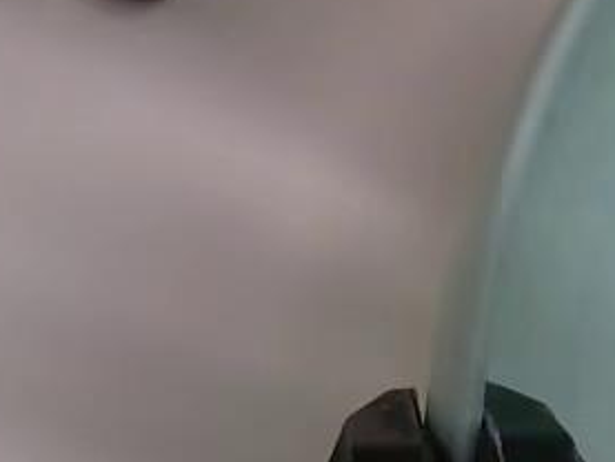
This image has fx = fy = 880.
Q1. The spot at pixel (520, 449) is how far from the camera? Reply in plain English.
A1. Seen from the camera, the spot at pixel (520, 449) lies at a depth of 0.073 m.

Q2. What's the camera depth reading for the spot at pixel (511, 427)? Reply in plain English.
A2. The spot at pixel (511, 427) has a depth from the camera of 0.076 m.

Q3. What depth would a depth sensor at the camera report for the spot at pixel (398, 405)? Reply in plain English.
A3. The depth of the spot at pixel (398, 405) is 0.083 m.

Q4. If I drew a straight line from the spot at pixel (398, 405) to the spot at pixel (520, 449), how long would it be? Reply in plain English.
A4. The estimated distance from the spot at pixel (520, 449) to the spot at pixel (398, 405) is 0.013 m.

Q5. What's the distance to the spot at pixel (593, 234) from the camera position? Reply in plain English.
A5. In camera coordinates, the spot at pixel (593, 234) has a depth of 0.117 m.

